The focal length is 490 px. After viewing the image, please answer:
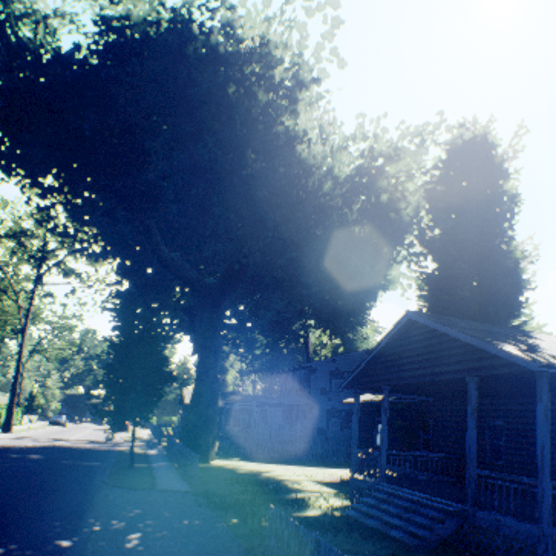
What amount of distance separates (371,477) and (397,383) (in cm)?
502

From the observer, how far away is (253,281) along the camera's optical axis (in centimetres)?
3548

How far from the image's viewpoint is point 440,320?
1442cm

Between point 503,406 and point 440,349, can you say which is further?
point 503,406

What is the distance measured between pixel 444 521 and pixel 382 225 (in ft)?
60.7

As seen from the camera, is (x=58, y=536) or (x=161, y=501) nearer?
(x=58, y=536)

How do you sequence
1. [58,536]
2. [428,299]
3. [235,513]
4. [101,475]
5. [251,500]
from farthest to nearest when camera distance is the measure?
1. [428,299]
2. [101,475]
3. [251,500]
4. [235,513]
5. [58,536]

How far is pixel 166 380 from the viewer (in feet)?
80.7

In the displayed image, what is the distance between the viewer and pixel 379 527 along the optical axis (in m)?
13.0

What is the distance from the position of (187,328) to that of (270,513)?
32914 millimetres

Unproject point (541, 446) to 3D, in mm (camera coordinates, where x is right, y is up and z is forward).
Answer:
(5773, -3687, 9910)

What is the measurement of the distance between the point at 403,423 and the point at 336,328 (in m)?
10.5

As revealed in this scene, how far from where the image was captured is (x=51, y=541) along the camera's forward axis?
10.4 m

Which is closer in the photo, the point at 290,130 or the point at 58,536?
the point at 58,536

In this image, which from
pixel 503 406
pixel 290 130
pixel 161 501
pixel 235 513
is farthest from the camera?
pixel 290 130

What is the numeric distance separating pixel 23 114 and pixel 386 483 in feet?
82.1

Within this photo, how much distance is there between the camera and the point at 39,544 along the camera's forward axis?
10.1 meters

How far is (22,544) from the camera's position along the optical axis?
1003cm

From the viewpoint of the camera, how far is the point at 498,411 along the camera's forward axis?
1820 cm

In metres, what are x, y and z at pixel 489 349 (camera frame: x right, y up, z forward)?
(5.20, -1.78, 11.44)

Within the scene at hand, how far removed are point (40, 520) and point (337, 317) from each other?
72.1 ft

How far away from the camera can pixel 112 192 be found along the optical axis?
26.6 m

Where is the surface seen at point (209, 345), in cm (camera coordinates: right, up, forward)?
(-463, -482, 3430)
